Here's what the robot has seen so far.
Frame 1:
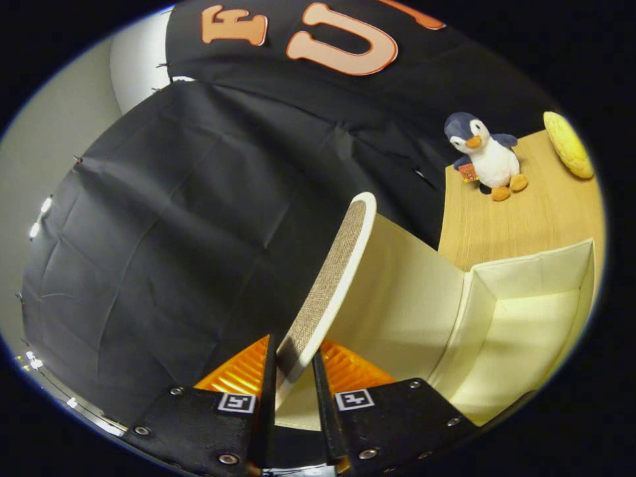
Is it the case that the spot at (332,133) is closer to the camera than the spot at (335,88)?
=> no
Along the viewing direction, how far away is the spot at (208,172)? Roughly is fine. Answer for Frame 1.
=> 684 mm
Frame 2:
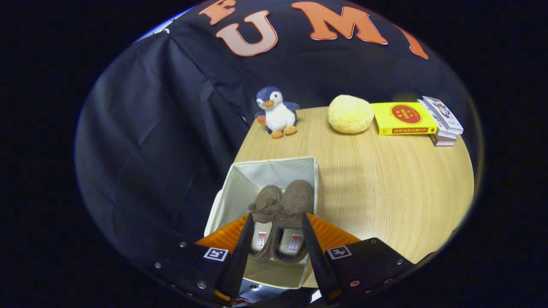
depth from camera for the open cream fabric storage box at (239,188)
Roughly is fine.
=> 328 mm
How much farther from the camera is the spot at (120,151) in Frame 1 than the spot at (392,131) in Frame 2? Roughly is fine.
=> 187 mm
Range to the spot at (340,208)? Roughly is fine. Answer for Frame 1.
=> 816 mm
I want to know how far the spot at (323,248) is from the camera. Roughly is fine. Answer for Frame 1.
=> 758 mm
